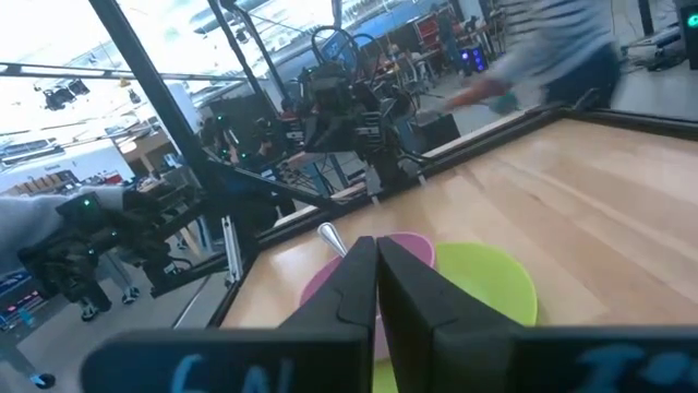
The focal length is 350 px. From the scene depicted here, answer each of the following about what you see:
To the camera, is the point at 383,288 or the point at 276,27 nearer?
the point at 383,288

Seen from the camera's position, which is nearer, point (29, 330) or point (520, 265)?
point (520, 265)

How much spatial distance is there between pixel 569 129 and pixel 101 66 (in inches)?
189.62

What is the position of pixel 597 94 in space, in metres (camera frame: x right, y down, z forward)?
(0.483, -0.199, 0.680)

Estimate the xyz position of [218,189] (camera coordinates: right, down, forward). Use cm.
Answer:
(-28.1, -1.7, 77.2)

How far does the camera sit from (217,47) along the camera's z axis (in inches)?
151.99

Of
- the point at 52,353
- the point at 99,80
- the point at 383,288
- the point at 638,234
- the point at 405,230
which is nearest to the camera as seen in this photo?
the point at 383,288

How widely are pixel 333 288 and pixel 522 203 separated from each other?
0.49 meters

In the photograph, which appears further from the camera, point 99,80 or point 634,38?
point 99,80

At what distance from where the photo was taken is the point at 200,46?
3.82m

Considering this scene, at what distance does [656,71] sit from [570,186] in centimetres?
378.5

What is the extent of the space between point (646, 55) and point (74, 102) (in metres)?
5.95

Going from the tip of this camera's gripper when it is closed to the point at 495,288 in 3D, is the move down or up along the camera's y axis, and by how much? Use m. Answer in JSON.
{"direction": "down", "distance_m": 0.071}

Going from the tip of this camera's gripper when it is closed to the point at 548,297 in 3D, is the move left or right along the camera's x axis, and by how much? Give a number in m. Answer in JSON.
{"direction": "right", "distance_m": 0.174}

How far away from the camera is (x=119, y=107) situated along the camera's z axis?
13.635 feet

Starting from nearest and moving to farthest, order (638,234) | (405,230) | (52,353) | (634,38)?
(638,234), (405,230), (52,353), (634,38)

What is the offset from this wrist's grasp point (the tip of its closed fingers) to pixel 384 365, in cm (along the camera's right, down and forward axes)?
(2.3, 13.7, 21.9)

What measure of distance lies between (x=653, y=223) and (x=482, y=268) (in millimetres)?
169

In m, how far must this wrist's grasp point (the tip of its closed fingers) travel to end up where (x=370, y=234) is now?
0.53

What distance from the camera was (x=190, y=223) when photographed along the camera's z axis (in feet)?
2.75

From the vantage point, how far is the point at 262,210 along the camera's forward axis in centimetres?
84.7

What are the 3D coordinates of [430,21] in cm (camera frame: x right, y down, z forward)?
(98.1, -209.4, 420.1)

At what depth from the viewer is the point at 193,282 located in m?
0.83

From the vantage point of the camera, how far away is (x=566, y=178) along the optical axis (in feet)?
1.65

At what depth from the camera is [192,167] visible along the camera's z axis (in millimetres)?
748

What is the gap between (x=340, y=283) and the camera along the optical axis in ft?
0.24

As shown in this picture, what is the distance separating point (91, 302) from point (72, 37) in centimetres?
429.5
